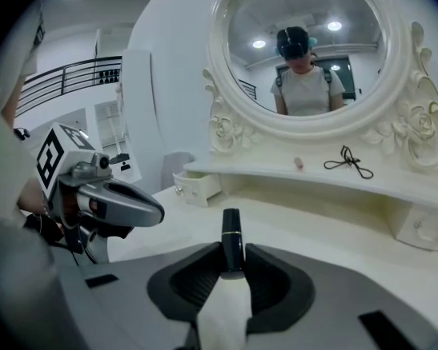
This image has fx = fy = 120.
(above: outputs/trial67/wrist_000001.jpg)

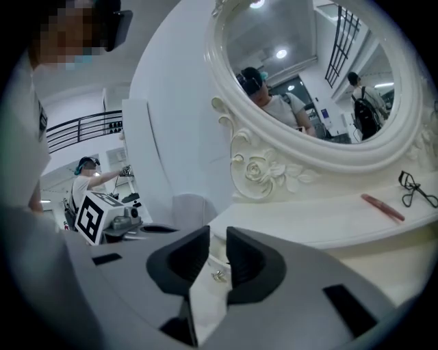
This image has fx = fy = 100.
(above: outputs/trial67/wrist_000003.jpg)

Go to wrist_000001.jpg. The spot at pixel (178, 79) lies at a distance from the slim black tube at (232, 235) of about 80.9 centimetres.
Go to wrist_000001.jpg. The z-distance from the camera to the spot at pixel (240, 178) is 34.9 centimetres.
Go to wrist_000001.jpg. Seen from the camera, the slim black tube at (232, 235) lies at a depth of 10.9 centimetres.
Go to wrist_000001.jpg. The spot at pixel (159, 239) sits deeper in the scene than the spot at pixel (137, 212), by 10.3 centimetres.
